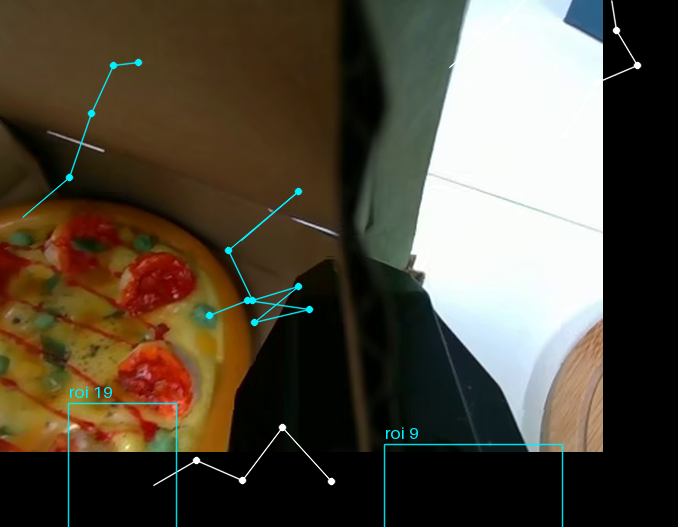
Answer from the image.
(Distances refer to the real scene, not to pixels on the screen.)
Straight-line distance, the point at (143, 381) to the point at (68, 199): 4.1 in.
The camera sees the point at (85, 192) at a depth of 10.6 in.
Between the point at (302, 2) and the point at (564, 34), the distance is 16.4 in.
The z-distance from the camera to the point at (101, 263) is 8.9 in.
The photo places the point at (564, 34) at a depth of 16.4 in.
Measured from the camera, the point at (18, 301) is 8.5 in away.
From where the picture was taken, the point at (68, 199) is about 10.0 in away.
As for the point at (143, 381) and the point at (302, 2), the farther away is the point at (143, 381).
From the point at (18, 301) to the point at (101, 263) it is 1.4 in.
